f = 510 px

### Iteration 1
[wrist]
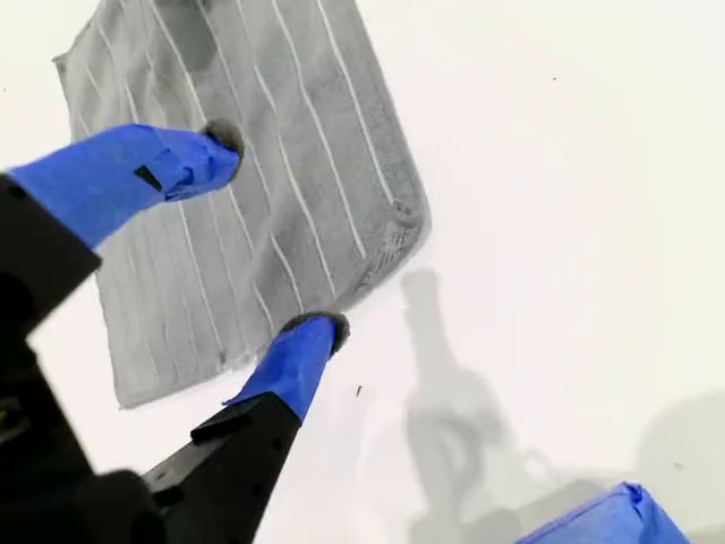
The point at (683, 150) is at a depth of 17.2 cm.
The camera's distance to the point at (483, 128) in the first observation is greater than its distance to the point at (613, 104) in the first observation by 2.8 cm.
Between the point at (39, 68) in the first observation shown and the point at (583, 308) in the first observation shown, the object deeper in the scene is the point at (39, 68) in the first observation shown.

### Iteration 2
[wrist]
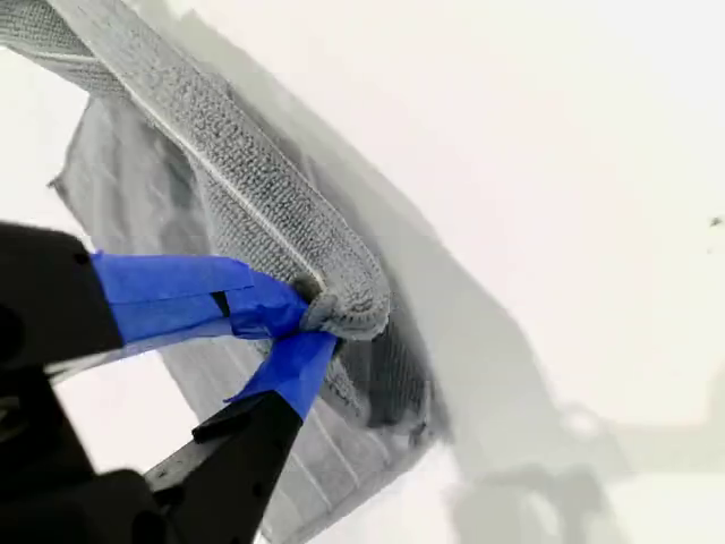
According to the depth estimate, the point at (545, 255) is 19.0 cm from the camera.
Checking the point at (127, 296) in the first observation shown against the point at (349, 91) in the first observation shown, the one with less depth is the point at (349, 91) in the first observation shown.
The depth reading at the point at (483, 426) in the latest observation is 20.7 cm.
